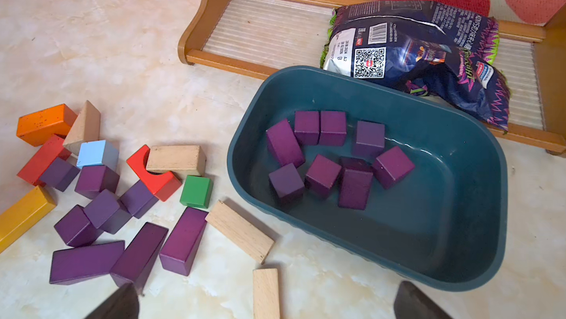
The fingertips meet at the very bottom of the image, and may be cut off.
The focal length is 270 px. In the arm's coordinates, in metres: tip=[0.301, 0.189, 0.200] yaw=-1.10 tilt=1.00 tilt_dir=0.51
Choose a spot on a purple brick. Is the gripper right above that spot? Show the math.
Purple brick: pixel (82, 263)
Going straight down, the gripper lands at: (276, 309)
Error right in the picture ≈ -0.200 m
Error up in the picture ≈ 0.035 m
Picture right, in the arm's axes = (cos(yaw), sin(yaw)) = (cos(-1.10), sin(-1.10)) = (0.454, -0.891)
Picture up, in the arm's axes = (-sin(yaw), cos(yaw)) = (0.891, 0.454)
Move = error right × picture right + error up × picture up = -0.200 × (0.454, -0.891) + 0.035 × (0.891, 0.454) = (-0.060, 0.194) m
Target = tip + move = (0.301, 0.189) + (-0.060, 0.194) = (0.241, 0.383) m
Length of the move = √((-0.060)² + 0.194²) = 0.203 m
Lined up (within 0.02 m)? 0.203 ≥ 0.02, so no
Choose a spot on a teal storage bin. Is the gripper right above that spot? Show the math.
Teal storage bin: pixel (429, 228)
Going straight down, the gripper lands at: (276, 309)
Error right in the picture ≈ 0.162 m
Error up in the picture ≈ 0.070 m
Picture right, in the arm's axes = (cos(yaw), sin(yaw)) = (cos(-1.10), sin(-1.10)) = (0.454, -0.891)
Picture up, in the arm's axes = (-sin(yaw), cos(yaw)) = (0.891, 0.454)
Move = error right × picture right + error up × picture up = 0.162 × (0.454, -0.891) + 0.070 × (0.891, 0.454) = (0.136, -0.113) m
Target = tip + move = (0.301, 0.189) + (0.136, -0.113) = (0.437, 0.076) m
Length of the move = √(0.136² + (-0.113)²) = 0.177 m
Lined up (within 0.02 m)? 0.177 ≥ 0.02, so no
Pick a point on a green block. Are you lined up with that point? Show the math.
Green block: pixel (197, 186)
Going straight down, the gripper lands at: (276, 309)
Error right in the picture ≈ -0.089 m
Error up in the picture ≈ 0.114 m
Picture right, in the arm's axes = (cos(yaw), sin(yaw)) = (cos(-1.10), sin(-1.10)) = (0.454, -0.891)
Picture up, in the arm's axes = (-sin(yaw), cos(yaw)) = (0.891, 0.454)
Move = error right × picture right + error up × picture up = -0.089 × (0.454, -0.891) + 0.114 × (0.891, 0.454) = (0.061, 0.131) m
Target = tip + move = (0.301, 0.189) + (0.061, 0.131) = (0.362, 0.320) m
Length of the move = √(0.061² + 0.131²) = 0.145 m
Lined up (within 0.02 m)? 0.145 ≥ 0.02, so no
